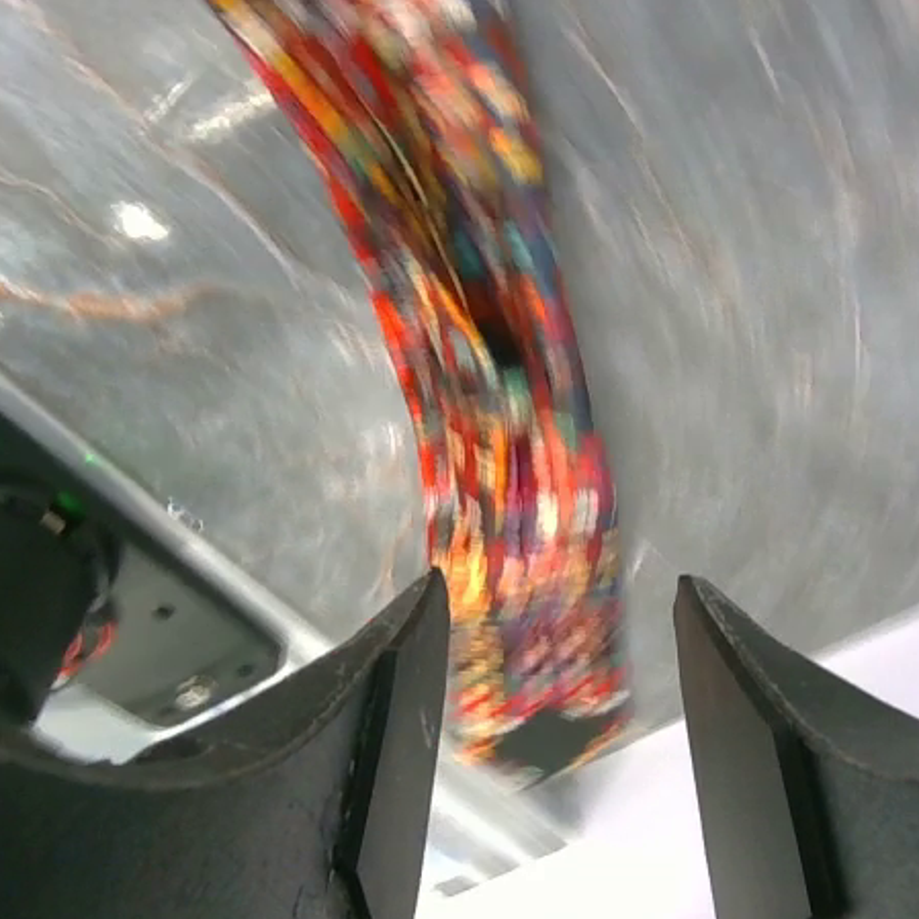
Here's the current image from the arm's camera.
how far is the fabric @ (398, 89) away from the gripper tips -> 0.134 m
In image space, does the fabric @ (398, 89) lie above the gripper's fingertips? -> yes
